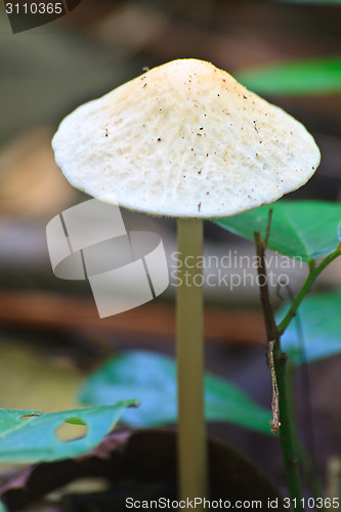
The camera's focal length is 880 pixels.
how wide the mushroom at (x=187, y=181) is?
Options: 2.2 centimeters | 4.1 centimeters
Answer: 4.1 centimeters
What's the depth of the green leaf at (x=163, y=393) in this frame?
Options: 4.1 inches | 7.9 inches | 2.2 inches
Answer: 7.9 inches
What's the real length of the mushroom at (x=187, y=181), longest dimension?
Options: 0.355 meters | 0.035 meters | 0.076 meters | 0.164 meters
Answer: 0.076 meters
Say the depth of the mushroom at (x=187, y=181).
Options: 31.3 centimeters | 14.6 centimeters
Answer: 14.6 centimeters
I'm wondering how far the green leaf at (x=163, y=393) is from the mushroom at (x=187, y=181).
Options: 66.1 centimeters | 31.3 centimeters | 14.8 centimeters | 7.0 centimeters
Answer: 7.0 centimeters
